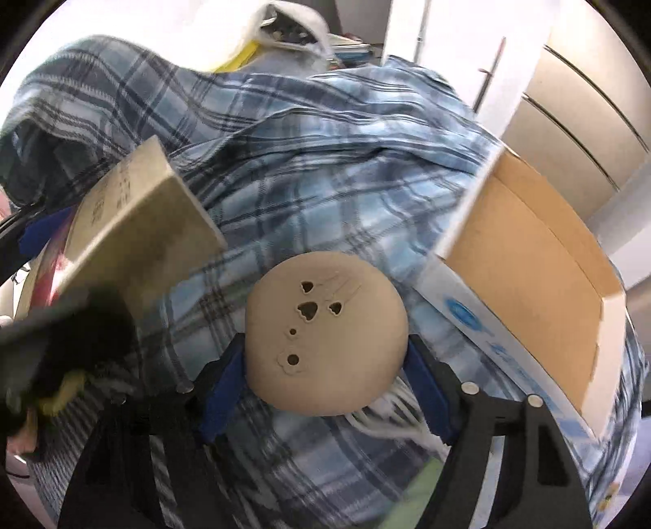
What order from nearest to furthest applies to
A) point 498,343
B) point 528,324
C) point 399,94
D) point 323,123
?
point 498,343 < point 528,324 < point 323,123 < point 399,94

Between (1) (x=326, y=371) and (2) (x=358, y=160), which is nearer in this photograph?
(1) (x=326, y=371)

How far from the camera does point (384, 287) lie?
10.8cm

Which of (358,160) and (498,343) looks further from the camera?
(358,160)

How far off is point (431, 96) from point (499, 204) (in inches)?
6.91

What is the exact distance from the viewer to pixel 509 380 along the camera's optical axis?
0.130m

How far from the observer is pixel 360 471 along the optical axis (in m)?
0.107

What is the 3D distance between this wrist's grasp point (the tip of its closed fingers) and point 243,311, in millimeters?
54

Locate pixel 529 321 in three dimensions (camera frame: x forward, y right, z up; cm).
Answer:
(14.7, 16.3, -4.0)

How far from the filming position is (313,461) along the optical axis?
0.109 m

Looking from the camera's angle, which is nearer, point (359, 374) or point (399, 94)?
point (359, 374)

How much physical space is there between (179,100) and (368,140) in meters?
0.156

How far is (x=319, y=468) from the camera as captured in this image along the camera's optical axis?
0.353ft

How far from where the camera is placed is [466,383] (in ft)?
0.232

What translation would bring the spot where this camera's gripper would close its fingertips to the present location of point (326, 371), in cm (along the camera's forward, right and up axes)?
(-3.8, -0.1, -0.2)

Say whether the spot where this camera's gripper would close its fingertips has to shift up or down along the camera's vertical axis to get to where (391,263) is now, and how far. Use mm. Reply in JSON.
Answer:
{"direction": "up", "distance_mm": 42}

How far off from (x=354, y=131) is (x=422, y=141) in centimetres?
6.5

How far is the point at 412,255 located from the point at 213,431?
0.153 m

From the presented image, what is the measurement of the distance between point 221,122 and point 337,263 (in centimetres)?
17.0

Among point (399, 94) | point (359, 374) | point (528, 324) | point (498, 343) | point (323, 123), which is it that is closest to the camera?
point (359, 374)

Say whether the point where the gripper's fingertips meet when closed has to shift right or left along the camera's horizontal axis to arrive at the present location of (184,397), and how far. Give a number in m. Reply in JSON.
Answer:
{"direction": "left", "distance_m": 0.047}

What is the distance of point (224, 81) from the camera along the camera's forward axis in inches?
6.50

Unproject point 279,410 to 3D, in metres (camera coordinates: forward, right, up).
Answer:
(0.120, -0.025, -0.076)

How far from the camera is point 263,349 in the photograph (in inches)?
3.77

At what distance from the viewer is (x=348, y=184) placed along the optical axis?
0.172m

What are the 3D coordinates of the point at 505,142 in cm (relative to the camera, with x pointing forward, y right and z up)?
(70.6, 72.7, 52.0)

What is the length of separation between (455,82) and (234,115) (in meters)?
1.536
